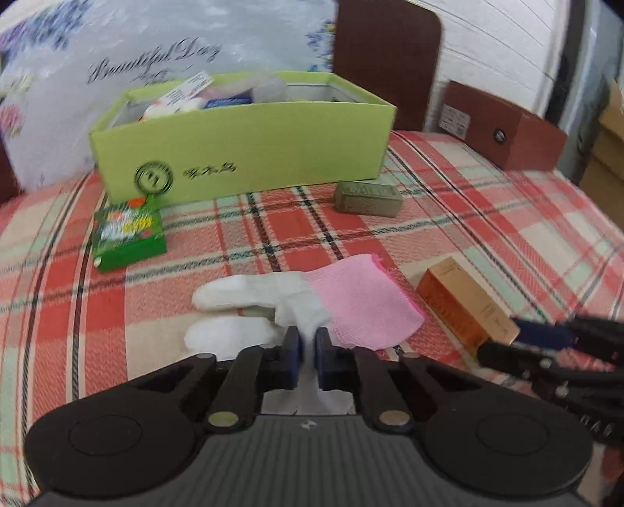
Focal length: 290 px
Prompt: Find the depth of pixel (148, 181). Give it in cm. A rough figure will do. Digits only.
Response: 22

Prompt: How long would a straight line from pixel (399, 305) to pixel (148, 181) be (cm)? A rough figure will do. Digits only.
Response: 22

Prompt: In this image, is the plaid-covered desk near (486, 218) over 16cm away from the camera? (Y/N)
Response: Y

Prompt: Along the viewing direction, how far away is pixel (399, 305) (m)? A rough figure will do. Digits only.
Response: 0.18

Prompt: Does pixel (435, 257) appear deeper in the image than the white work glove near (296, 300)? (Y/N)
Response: Y

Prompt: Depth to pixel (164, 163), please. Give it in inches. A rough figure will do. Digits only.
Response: 8

